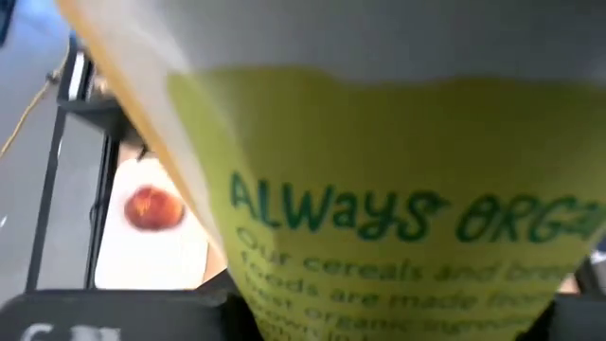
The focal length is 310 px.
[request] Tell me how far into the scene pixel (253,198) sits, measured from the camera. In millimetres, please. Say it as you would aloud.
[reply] forty-eight millimetres
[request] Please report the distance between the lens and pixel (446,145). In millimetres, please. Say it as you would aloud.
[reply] forty-one millimetres
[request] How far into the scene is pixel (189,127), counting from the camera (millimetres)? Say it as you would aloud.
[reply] forty-seven millimetres
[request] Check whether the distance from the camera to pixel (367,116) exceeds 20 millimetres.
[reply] yes
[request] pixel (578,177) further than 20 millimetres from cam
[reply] yes
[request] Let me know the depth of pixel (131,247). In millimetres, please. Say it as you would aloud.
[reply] four hundred seventy-eight millimetres
